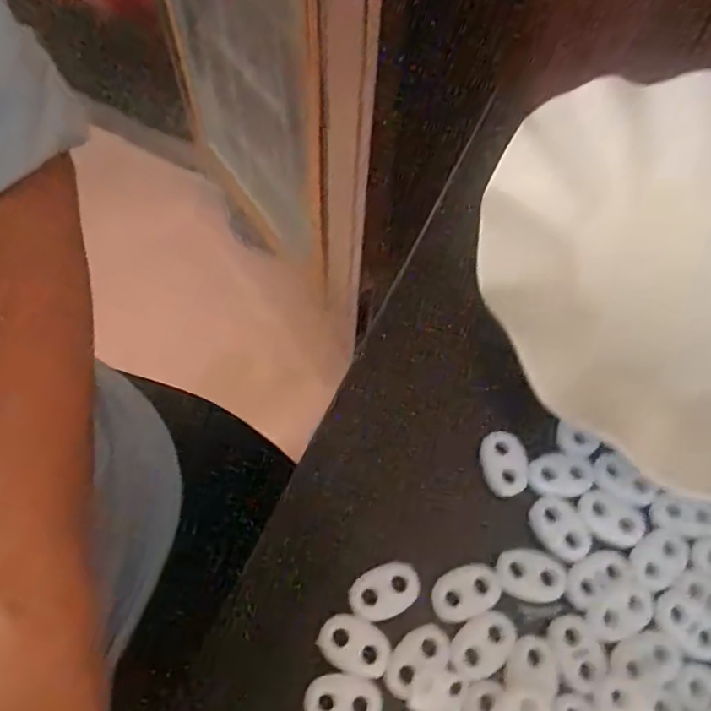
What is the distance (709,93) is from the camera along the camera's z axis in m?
0.27

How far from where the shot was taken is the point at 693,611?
0.20 meters

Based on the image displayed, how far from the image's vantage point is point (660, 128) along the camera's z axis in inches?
10.48

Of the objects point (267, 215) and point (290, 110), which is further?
point (267, 215)

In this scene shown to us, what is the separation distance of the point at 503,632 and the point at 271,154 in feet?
2.61

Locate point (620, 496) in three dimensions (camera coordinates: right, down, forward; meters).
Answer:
(0.092, 0.049, 0.212)

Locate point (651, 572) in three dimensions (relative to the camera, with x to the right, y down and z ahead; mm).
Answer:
(98, 72, 202)

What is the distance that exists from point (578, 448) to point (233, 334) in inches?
40.67

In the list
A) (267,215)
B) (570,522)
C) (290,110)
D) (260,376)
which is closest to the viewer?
(570,522)

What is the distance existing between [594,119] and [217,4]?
59.6cm

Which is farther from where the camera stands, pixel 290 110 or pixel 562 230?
pixel 290 110

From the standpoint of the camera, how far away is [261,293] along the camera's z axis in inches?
44.66

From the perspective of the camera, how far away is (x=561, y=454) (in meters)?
0.22

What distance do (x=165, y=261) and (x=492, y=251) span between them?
1.06m

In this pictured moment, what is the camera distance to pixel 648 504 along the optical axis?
21.1cm

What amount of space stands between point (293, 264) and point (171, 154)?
0.34m

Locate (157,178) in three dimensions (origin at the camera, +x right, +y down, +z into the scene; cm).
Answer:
(-36.5, -32.6, 112.4)

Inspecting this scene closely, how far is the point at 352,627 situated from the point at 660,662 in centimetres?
9.6

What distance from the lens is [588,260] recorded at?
255mm

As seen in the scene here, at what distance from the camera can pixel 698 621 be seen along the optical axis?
0.634 feet

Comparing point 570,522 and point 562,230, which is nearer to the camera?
point 570,522

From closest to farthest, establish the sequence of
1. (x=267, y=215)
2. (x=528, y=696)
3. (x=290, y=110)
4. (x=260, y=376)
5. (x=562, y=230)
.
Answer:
(x=528, y=696) < (x=562, y=230) < (x=290, y=110) < (x=267, y=215) < (x=260, y=376)

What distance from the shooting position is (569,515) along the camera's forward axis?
0.21 meters
